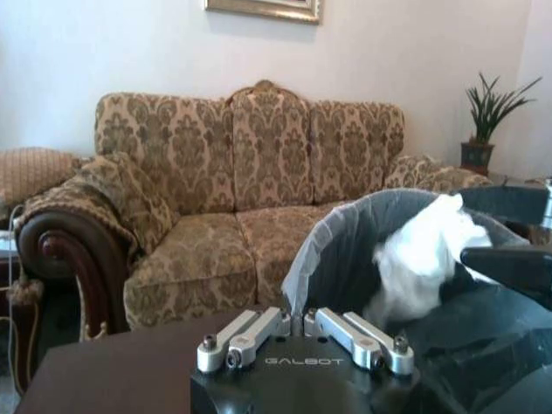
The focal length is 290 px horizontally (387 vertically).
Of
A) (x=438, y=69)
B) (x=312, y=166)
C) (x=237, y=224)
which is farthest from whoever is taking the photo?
(x=438, y=69)

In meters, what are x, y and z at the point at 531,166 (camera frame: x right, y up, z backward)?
(2.501, 0.297, -2.725)

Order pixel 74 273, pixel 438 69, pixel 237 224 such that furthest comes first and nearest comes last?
pixel 438 69 > pixel 237 224 > pixel 74 273

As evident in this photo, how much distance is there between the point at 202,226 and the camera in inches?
59.00

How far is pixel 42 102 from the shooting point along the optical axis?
168.4 cm

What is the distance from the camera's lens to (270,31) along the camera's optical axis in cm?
200.7

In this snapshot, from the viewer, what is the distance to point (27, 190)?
1298mm

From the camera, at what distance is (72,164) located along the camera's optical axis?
1505 millimetres

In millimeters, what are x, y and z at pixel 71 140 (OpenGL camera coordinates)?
(-1266, 309, -1760)

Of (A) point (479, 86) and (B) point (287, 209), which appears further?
(A) point (479, 86)

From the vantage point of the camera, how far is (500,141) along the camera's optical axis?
9.540 ft

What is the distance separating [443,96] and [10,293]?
306.5cm

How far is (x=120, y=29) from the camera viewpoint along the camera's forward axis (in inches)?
68.18

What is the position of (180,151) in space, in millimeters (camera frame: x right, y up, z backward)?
(-553, 241, -1646)

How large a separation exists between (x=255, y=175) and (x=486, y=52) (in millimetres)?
2410

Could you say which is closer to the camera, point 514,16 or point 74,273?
point 74,273

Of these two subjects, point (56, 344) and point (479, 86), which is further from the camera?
point (479, 86)

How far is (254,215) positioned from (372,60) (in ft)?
4.62

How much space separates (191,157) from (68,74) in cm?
82.8

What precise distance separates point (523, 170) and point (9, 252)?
12.770ft

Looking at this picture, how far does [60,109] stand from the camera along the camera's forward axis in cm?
171.7

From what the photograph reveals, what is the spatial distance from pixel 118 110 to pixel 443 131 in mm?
2641

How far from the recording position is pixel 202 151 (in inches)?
66.45
